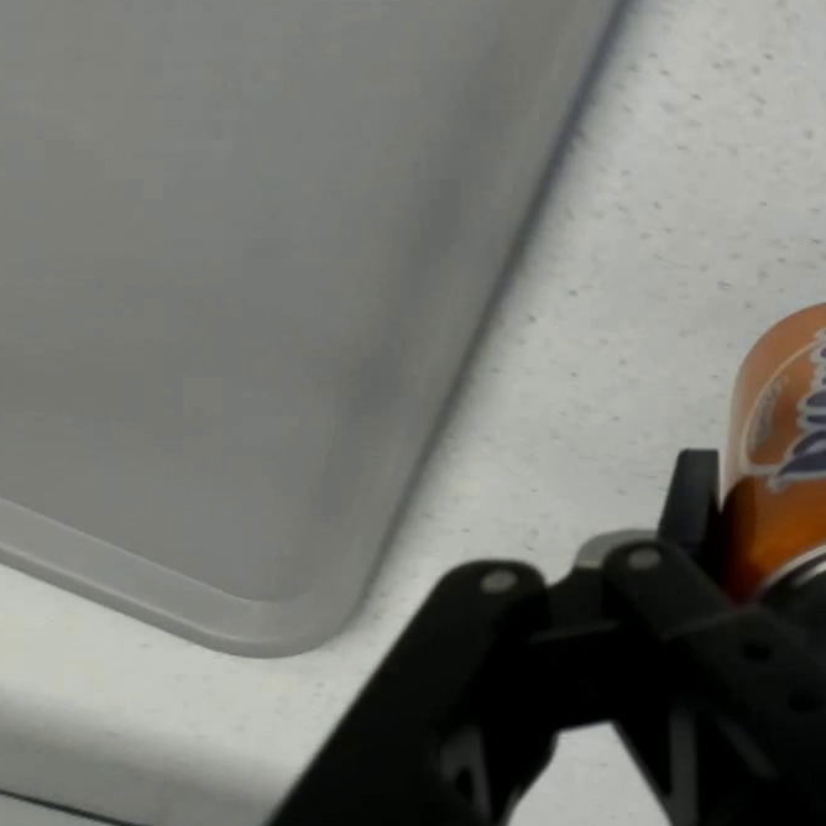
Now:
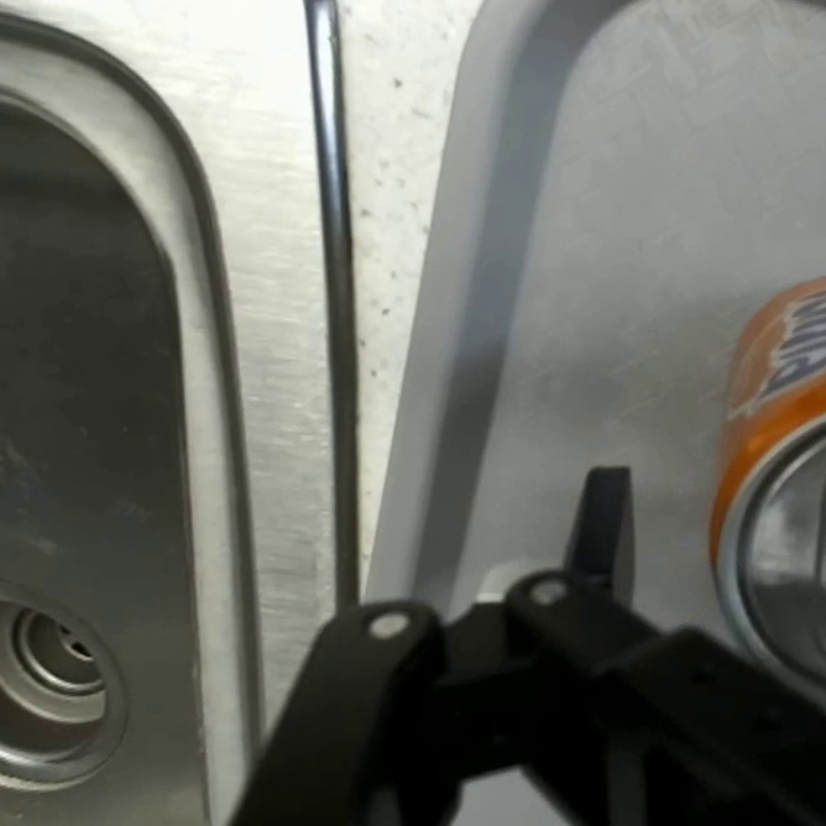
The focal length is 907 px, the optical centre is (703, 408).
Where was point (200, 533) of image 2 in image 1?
out of view
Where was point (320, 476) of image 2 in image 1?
out of view
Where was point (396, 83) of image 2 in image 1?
out of view
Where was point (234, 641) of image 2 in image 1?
out of view
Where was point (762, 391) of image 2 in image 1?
moved
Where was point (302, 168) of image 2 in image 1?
out of view
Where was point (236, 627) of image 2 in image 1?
out of view
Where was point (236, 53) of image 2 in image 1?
out of view
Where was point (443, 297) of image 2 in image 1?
out of view
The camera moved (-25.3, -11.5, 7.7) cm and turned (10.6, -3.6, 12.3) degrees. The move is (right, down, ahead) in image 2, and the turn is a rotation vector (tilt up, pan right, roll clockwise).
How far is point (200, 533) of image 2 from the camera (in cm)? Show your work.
Match in image 1: out of view, so can't triangulate
Depth ~ 24.8 cm
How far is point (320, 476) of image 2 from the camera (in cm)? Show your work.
Match in image 1: out of view, so can't triangulate
Depth ~ 23.7 cm
